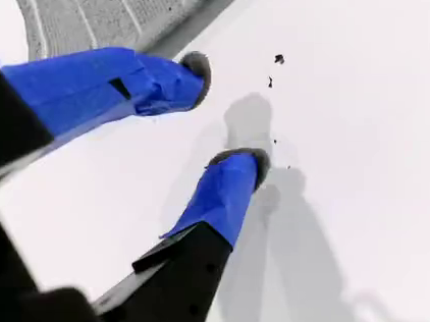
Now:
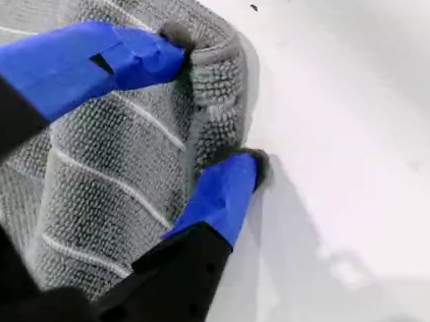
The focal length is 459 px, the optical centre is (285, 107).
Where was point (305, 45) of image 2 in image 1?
out of view
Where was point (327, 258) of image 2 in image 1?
out of view
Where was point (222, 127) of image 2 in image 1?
out of view
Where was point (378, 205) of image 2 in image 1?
out of view
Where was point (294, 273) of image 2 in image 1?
out of view
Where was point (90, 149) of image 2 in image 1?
out of view
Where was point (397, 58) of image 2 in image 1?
out of view
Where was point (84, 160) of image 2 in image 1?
out of view
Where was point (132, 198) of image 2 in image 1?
out of view
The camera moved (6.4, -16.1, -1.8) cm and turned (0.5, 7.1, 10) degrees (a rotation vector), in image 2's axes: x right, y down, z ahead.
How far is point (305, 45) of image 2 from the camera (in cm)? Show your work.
In image 1: out of view, so can't triangulate
Depth by eye: about 13.9 cm
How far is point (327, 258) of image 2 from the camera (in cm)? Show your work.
In image 1: out of view, so can't triangulate
Depth by eye: about 14.3 cm
